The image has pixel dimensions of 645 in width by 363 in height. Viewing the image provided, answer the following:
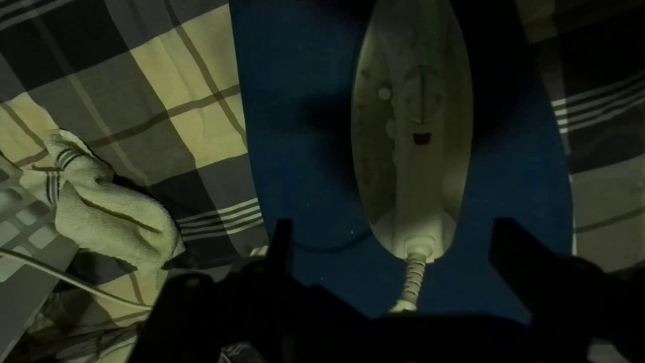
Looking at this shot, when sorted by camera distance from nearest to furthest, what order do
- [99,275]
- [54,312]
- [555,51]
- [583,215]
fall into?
[555,51]
[583,215]
[99,275]
[54,312]

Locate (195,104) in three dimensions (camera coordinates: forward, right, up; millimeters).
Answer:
(418, -146, 89)

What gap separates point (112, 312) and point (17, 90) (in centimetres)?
39.8

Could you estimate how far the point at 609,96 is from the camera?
0.35 metres

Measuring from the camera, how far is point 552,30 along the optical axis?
327mm

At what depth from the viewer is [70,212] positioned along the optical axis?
45.9 centimetres

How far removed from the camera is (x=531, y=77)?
0.34m

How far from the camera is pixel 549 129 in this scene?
1.158ft

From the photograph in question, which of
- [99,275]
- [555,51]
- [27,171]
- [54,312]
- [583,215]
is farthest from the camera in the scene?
[54,312]

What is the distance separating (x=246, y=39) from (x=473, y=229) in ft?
1.03

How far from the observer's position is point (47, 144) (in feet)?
1.50

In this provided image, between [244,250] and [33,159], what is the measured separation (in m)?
0.29

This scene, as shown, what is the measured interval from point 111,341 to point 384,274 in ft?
1.64

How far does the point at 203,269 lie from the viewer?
0.56 metres

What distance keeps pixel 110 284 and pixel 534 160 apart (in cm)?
64.2

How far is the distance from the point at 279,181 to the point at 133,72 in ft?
0.66

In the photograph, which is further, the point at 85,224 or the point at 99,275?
the point at 99,275

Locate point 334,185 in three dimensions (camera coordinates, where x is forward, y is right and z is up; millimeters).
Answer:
(425, 11, -3)

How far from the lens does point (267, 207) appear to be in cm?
45.5

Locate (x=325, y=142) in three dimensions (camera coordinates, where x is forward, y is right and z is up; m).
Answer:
(0.399, 0.001, 0.044)

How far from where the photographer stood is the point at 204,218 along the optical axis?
0.50 m

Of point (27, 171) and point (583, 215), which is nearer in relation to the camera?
point (583, 215)

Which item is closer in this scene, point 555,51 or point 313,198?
point 555,51
